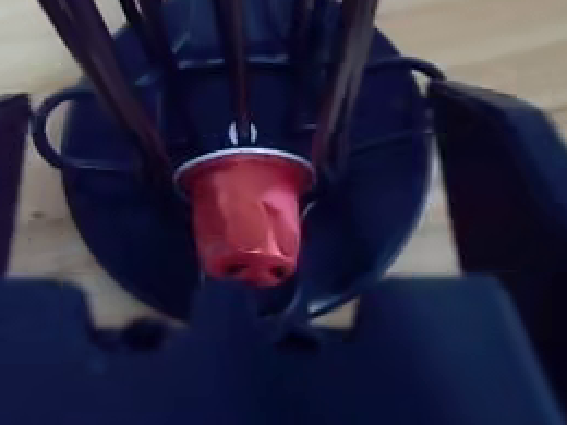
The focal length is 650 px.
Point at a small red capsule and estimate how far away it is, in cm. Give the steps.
Position in the image: (240, 212)
Endpoints: (190, 205), (302, 223)
Size in pixels = sqrt((302 - 190)**2 + (223 - 205)**2) = 113 px
Real size ~ 2.7 cm
Distance from the camera = focal length * real size / size in pixels = 650 * 2.7 / 113 = 15.5 cm
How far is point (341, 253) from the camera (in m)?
0.178
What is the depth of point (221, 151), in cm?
15.2
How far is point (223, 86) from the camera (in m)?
0.193
